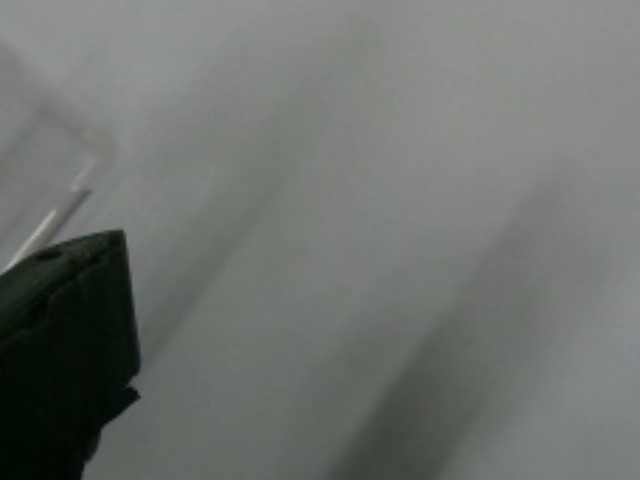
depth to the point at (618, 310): 6.2 inches
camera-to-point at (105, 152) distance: 6.6 inches
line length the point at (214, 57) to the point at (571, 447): 5.6 inches
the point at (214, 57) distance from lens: 6.7 inches
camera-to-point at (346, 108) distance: 6.6 inches
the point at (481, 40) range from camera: 6.6 inches
